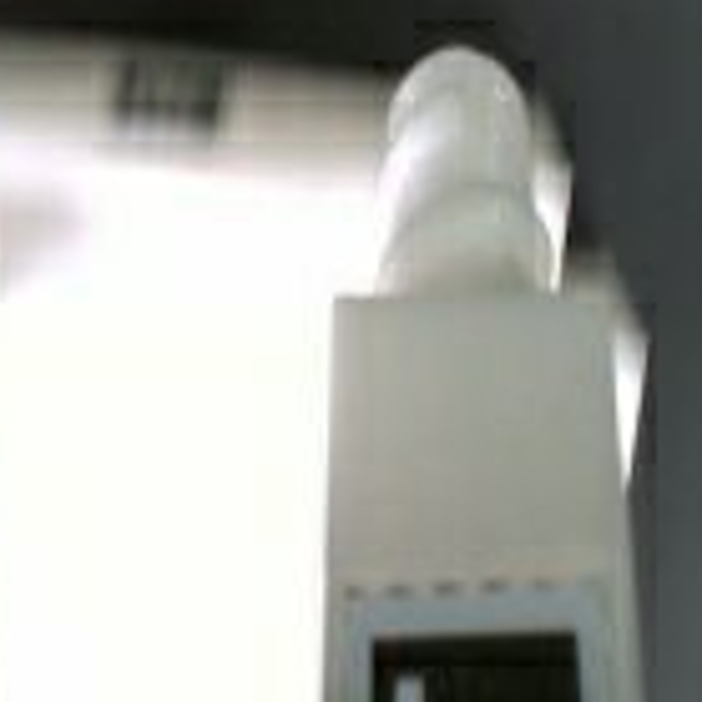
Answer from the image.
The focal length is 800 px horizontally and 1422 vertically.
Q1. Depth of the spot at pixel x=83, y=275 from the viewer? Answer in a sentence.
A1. The depth is 0.196 m.

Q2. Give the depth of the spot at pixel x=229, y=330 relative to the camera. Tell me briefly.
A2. Estimated at 0.199 m.

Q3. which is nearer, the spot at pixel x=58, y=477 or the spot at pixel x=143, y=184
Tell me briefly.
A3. The spot at pixel x=143, y=184, it seems.

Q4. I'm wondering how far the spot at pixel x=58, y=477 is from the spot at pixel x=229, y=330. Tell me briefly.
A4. roughly 0.050 m

